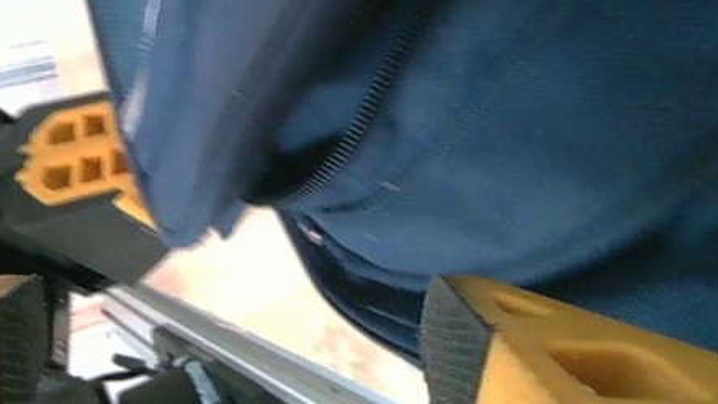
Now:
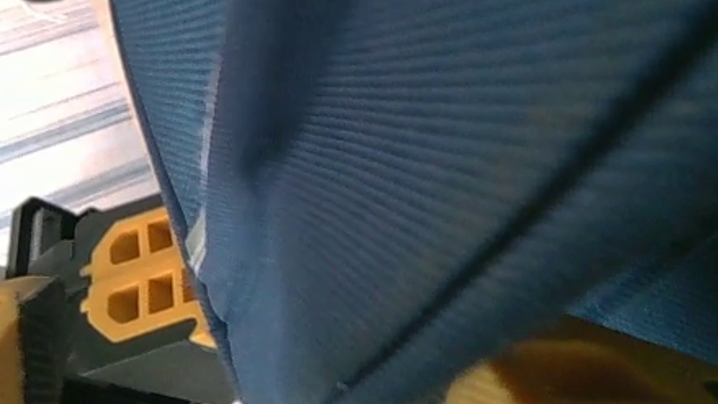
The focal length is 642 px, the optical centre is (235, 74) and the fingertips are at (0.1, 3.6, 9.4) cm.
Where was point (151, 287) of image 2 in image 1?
[82, 163]
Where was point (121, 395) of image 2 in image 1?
[43, 265]
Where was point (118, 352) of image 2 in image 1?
[48, 211]
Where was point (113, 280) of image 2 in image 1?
[48, 157]
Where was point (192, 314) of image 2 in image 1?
[118, 184]
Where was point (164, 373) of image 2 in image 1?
[86, 239]
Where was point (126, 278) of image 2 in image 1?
[60, 156]
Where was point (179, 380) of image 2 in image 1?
[97, 248]
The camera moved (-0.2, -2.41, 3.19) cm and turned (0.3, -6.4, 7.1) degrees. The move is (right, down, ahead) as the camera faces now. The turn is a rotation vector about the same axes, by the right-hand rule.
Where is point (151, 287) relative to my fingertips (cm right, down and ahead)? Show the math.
Same point in image 1: (82, 163)
Lens distortion: small
With the camera's turn undone = (82, 163) rotated by (-0.3, 6.4, -7.1) degrees = (168, 178)
Shift in y = 178 - 287 = -109 px
Pixels from centre = 178 - 74 = 104 px
Depth = (focal length * move down - pixels from centre * move ahead) / shift = (642 * (-2.41) - 104 * 3.19) / (-109) = (-1547.22 - 331.76) / (-109) = -1878.98 / (-109) = 17.2 cm
Right of the camera = (x - centre x) * depth / focal length = (151 - 235) * 17.2 / 642 = -2.3 cm
Down from the camera = (y - centre y) * depth / focal length = (287 - 74) * 17.2 / 642 = 5.7 cm
Offset = (right, down, depth) - fingertips = (-2.3, 5.7, 17.2) - (0.1, 3.6, 9.4) = (-2.4, 2.1, 7.8) cm
If I closed now, would that point be between the fingertips? no
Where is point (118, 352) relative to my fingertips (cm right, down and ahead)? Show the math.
Same point in image 1: (48, 211)
Lens distortion: small
With the camera's turn undone = (48, 211) rotated by (-0.3, 6.4, -7.1) degrees = (141, 228)
Shift in y = 228 - 352 = -124 px
Pixels from centre = 228 - 74 = 154 px
Depth = (focal length * move down - pixels from centre * move ahead) / shift = (642 * (-2.41) - 154 * 3.19) / (-124) = (-1547.22 - 491.26) / (-124) = -2038.48 / (-124) = 16.4 cm
Right of the camera = (x - centre x) * depth / focal length = (118 - 235) * 16.4 / 642 = -3.0 cm
Down from the camera = (y - centre y) * depth / focal length = (352 - 74) * 16.4 / 642 = 7.1 cm
Offset = (right, down, depth) - fingertips = (-3.0, 7.1, 16.4) - (0.1, 3.6, 9.4) = (-3.1, 3.5, 7.0) cm
If I closed now, would that point be between the fingertips? no
